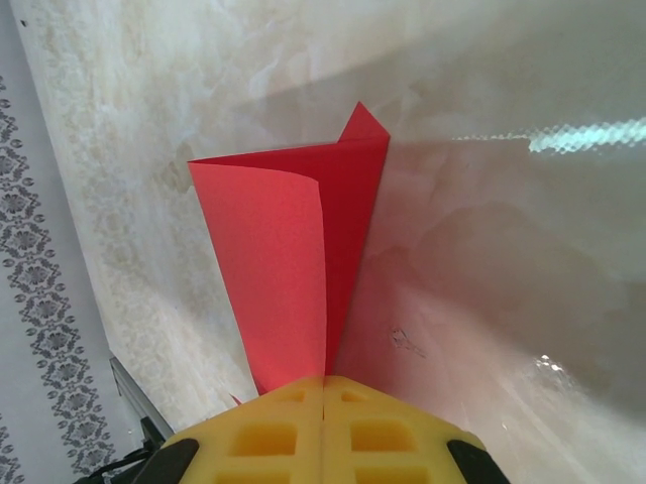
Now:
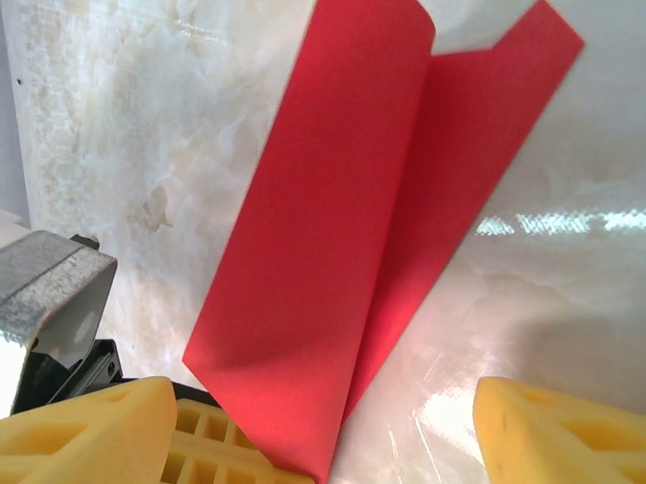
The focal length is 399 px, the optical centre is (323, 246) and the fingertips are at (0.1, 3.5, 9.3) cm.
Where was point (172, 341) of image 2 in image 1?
[215, 309]
